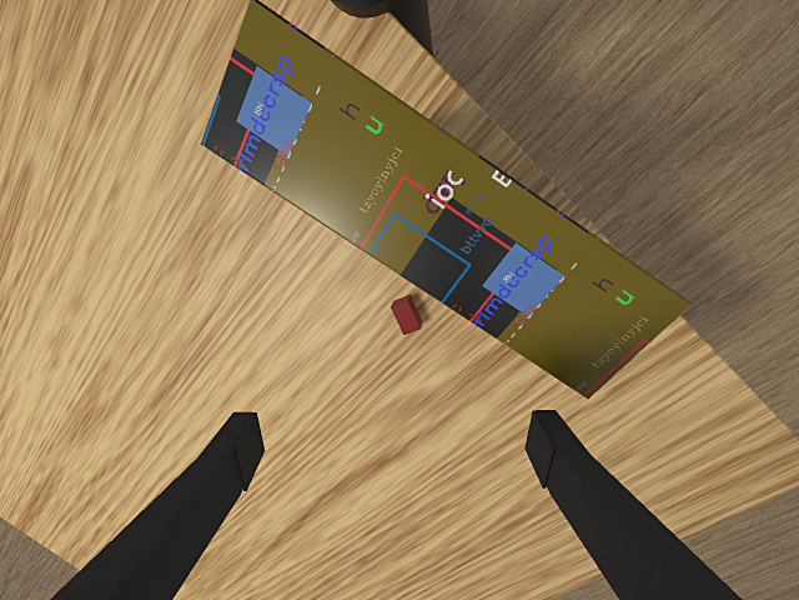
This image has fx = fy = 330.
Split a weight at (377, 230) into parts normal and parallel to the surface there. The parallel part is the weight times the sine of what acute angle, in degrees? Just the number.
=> 0
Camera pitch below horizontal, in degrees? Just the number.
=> 70
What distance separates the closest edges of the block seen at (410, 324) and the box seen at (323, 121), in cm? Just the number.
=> 8.4
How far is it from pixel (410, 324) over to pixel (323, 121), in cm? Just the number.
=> 27.0
